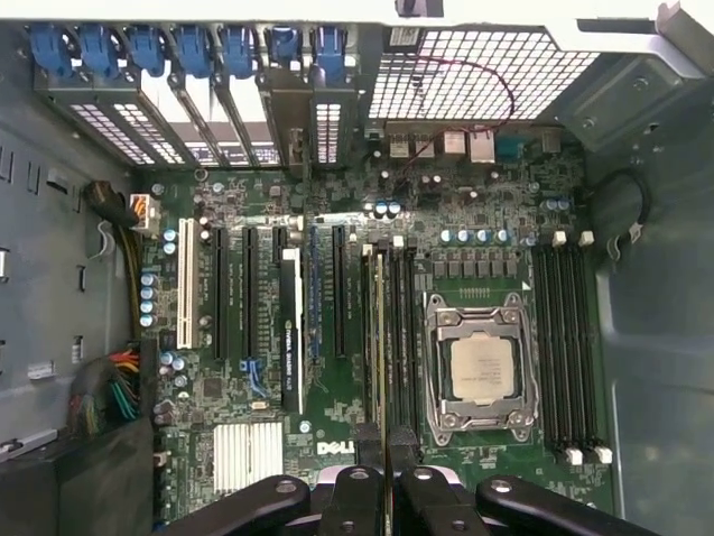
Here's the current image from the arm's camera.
range to the green circuit-board motherboard at (x=335, y=369)	0.303 metres.
Euclidean the green circuit-board motherboard at (x=335, y=369)–point (x=710, y=310)	0.218 metres.
lens-to-point (x=710, y=310) distance	0.231 metres.
sensor-to-point (x=20, y=120) distance	0.196 metres.
point (x=96, y=316)-point (x=225, y=268) closer to camera	Point (x=96, y=316).
